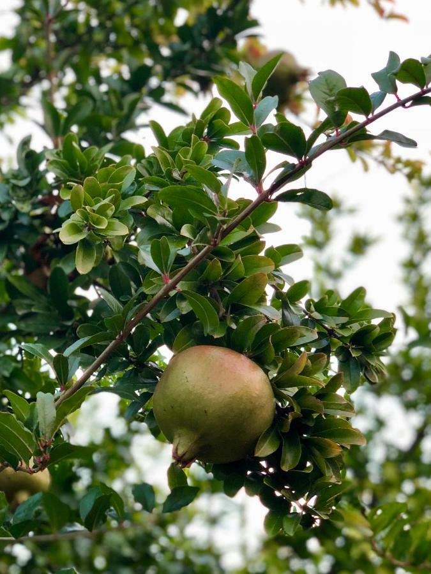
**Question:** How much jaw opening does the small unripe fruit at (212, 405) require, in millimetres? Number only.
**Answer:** 77

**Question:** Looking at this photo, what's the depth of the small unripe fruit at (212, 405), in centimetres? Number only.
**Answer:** 67.6

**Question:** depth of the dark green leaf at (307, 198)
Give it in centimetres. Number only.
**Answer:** 72.2

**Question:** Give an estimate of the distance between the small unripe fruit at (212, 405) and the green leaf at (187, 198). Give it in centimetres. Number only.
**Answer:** 14.0

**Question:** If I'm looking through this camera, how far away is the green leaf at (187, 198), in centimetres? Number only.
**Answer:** 71.1

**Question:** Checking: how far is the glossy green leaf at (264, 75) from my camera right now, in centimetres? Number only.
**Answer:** 75.3

